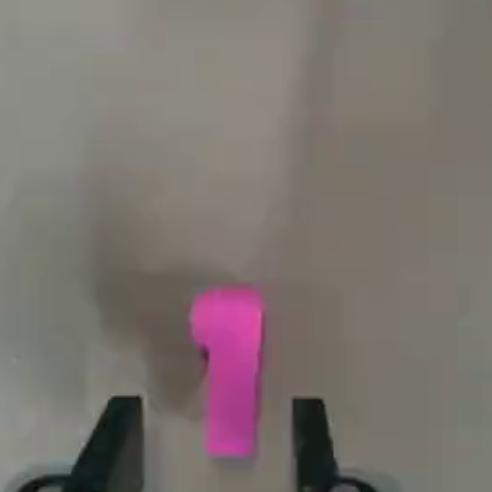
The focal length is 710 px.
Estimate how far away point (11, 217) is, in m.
0.16
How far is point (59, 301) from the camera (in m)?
0.17
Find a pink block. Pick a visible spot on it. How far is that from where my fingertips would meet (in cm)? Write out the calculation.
Where the fingertips would meet: pixel (219, 434), depth ≈ 15.6 cm
Pink block: pixel (226, 317), depth ≈ 16.0 cm
Ahead = object depth - fingertip depth = 16.0 - 15.6 = 0.4 cm
Right of the fingertips ≈ 0.2 cm
Down from the fingertips ≈ -2.5 cm
Straight-line distance = √(ahead² + right² + down²) = √(0.4² + 0.2² + (-2.5)²) = 2.5 cm
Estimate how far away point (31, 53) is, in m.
0.16
